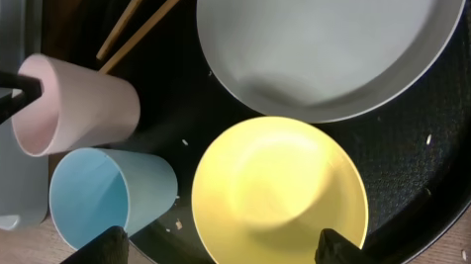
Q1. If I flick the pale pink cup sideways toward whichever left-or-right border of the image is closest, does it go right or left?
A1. left

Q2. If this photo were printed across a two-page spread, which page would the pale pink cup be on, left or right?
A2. left

